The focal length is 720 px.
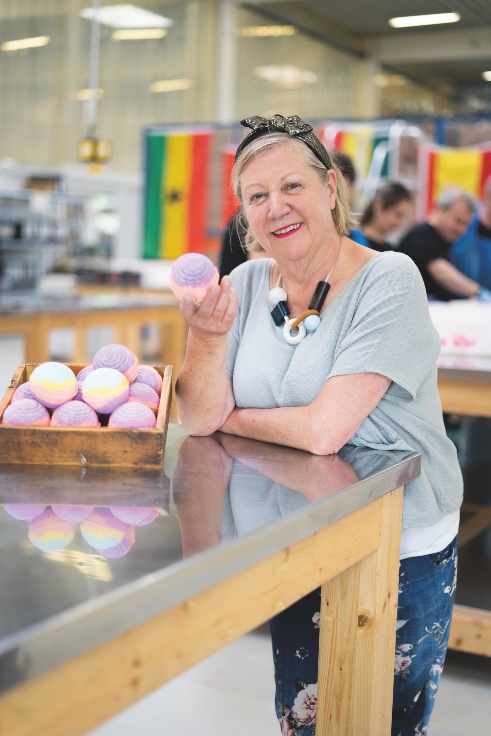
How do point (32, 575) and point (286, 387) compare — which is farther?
point (286, 387)

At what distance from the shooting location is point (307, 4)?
35.6 feet

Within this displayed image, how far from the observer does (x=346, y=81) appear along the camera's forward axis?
12.4 metres

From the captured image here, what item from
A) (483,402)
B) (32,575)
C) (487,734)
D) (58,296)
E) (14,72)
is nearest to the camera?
(32,575)

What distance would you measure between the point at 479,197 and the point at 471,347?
4.03m

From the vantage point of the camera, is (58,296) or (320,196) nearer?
(320,196)

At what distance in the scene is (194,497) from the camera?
0.99 meters

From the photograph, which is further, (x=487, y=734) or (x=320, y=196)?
(x=487, y=734)

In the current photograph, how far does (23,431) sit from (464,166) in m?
5.88

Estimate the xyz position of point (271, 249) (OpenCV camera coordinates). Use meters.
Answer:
(0.05, -0.23, 1.39)

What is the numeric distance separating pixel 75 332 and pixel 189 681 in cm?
329

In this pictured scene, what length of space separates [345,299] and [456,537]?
1.75ft

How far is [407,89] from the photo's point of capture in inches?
538

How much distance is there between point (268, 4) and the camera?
34.1 feet

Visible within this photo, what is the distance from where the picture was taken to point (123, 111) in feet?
31.9

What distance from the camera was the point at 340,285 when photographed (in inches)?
53.5

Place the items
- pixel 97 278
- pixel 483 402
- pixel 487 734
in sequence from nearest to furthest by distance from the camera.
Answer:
1. pixel 487 734
2. pixel 483 402
3. pixel 97 278

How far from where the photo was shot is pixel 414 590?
1.34 metres

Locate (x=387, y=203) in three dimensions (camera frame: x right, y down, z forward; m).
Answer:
(0.71, -0.82, 3.57)

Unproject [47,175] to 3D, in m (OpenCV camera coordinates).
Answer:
(-2.23, -2.16, 8.05)

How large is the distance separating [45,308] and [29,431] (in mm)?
3278

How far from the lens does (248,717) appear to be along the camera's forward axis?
190 centimetres

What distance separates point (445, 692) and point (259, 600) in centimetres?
148
